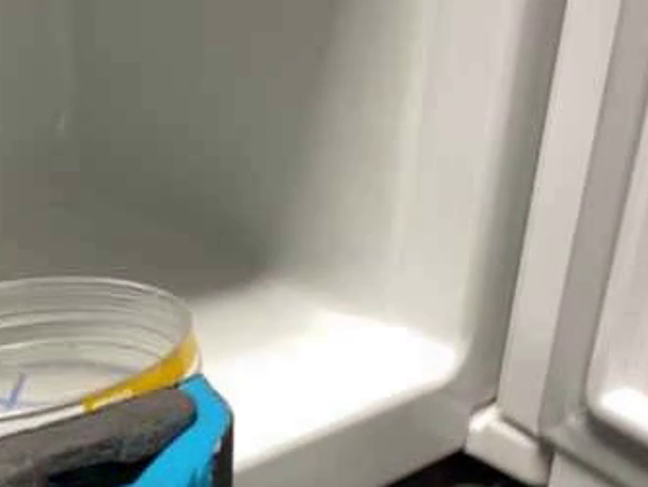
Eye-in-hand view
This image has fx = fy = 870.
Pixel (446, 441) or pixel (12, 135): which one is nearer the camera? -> pixel (446, 441)
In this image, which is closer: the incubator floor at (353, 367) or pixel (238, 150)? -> the incubator floor at (353, 367)
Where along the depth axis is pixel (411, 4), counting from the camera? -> 0.277 m
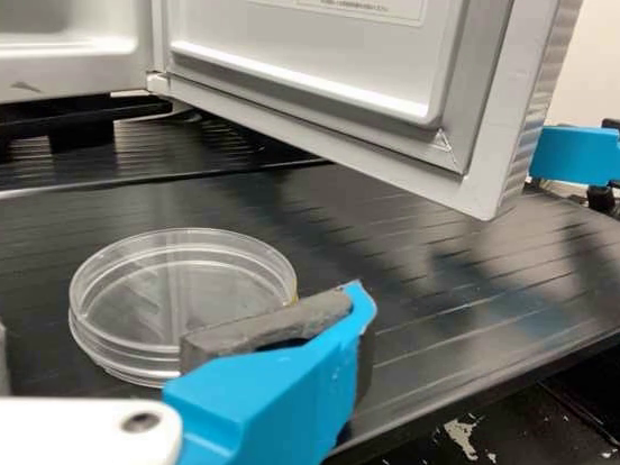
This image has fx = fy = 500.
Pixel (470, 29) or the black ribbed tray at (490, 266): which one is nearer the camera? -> pixel (470, 29)
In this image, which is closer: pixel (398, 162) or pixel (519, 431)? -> pixel (398, 162)
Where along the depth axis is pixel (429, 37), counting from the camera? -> 0.246 m
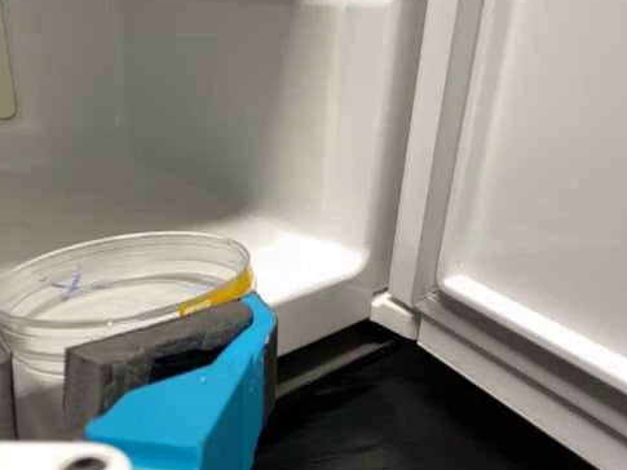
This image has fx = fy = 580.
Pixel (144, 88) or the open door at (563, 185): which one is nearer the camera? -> the open door at (563, 185)
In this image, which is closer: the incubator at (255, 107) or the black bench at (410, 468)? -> the black bench
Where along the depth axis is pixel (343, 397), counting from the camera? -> 0.309 m
